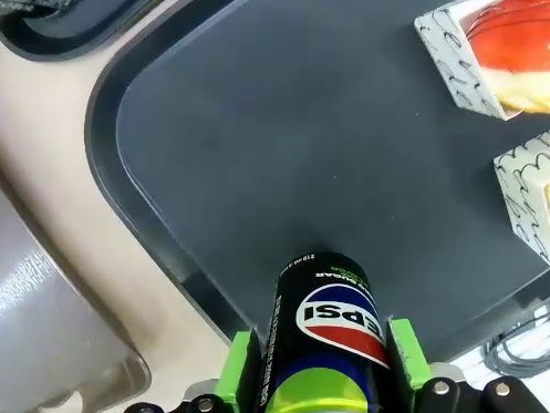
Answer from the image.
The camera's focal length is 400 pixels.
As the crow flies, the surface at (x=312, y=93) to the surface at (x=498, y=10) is 101 millimetres.
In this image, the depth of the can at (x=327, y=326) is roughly 127 millimetres.
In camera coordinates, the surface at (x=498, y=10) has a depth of 130 millimetres.
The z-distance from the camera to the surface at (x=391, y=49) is 190 millimetres.
